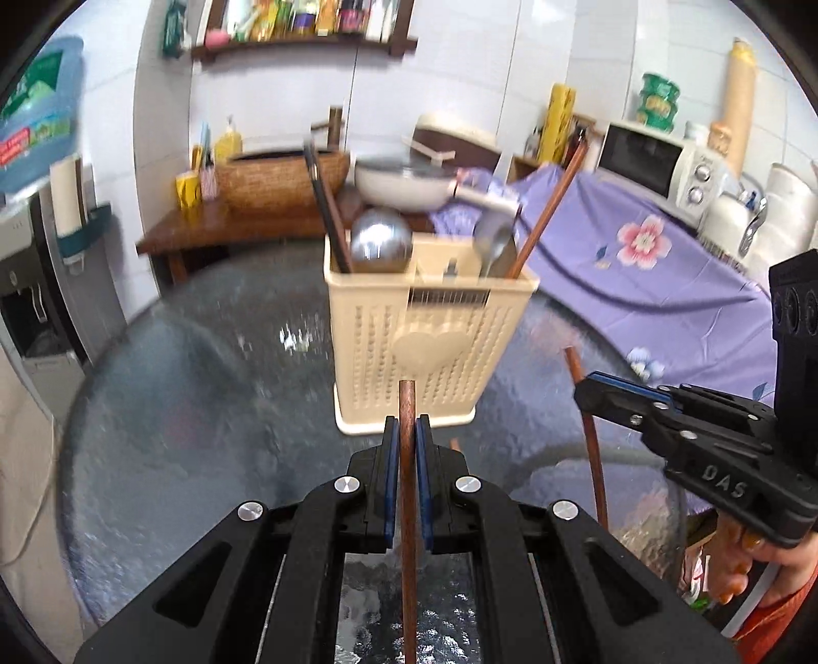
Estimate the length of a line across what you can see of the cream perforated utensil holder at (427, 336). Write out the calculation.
True size ≈ 13.1 cm
Edge pixels: (332, 338), (517, 323)
Apparent size = √((517 - 332)² + (338 - 323)²) = 186 px
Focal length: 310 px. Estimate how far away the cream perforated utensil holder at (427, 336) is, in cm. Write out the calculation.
Depth = focal length · true size / apparent size = 310 · 13.1 / 186 = 21.8 cm
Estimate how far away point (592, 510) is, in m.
0.23
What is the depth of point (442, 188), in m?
0.73
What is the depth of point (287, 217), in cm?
68.6
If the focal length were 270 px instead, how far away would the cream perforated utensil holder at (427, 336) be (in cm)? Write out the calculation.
Depth = focal length · true size / apparent size = 270 · 13.1 / 186 = 19.0 cm
